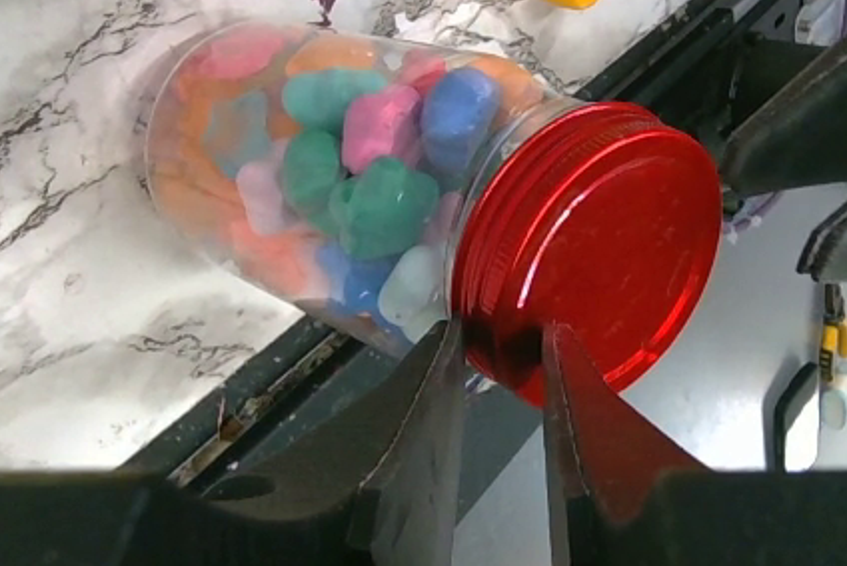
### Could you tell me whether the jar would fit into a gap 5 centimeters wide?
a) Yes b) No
b

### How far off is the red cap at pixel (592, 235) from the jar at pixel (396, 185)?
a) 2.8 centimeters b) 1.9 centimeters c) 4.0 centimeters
c

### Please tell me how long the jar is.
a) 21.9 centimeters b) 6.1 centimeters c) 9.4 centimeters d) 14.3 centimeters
d

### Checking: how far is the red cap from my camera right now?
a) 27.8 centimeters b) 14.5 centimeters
b

